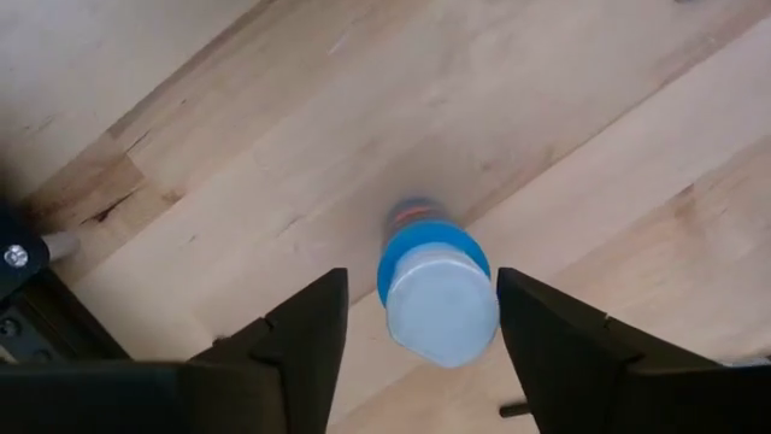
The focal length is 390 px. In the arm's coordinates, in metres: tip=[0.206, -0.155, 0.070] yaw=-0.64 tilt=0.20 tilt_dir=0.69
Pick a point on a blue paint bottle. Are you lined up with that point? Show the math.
Blue paint bottle: pixel (440, 289)
Spot straight below the gripper: (424, 288)
Error right in the image ≈ 0.003 m
Error up in the image ≈ 0.003 m
Image right, in the arm's axes = (cos(yaw), sin(yaw)) = (cos(-0.64), sin(-0.64)) = (0.802, -0.597)
Image up, in the arm's axes = (-sin(yaw), cos(yaw)) = (0.597, 0.802)
Move = error right * image right + error up * image up = 0.003 * (0.802, -0.597) + 0.003 * (0.597, 0.802) = (0.004, 0.001) m
Target = tip + move = (0.206, -0.155) + (0.004, 0.001) = (0.210, -0.154) m
Distance to move = sqrt(0.004^2 + 0.001^2) = 0.004 m
Lined up (within 0.02 m)? 0.004 < 0.02, so yes
